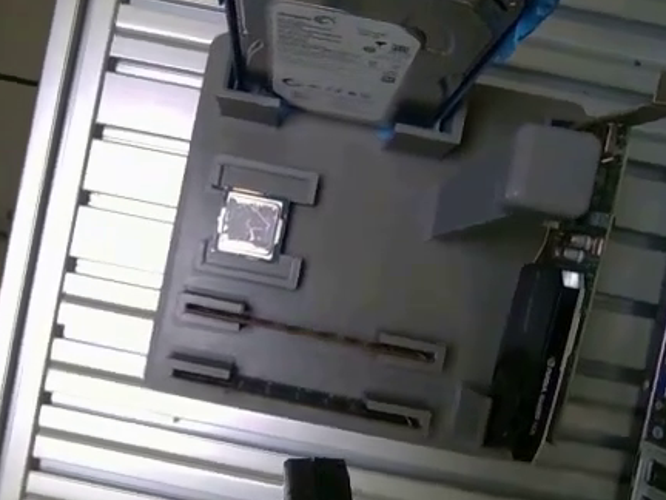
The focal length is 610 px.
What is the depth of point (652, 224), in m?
0.35
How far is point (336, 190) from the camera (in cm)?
34.2
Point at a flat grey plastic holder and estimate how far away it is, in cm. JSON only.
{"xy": [387, 260], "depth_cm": 34.3}
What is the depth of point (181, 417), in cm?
35.5
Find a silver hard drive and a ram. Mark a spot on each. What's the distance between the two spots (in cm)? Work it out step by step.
Silver hard drive: at (380, 34), depth ~ 23.3 cm
Ram: at (310, 332), depth ~ 34.2 cm
Offset across the image ~ 12.2 cm
Depth offset = 34.2 - 23.3 = 10.9 cm
Total distance = sqrt(offset across the image**2 + depth offset**2) = sqrt(12.2**2 + 10.9**2) = 16.4 cm
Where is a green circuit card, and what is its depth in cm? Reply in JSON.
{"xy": [578, 246], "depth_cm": 27.6}
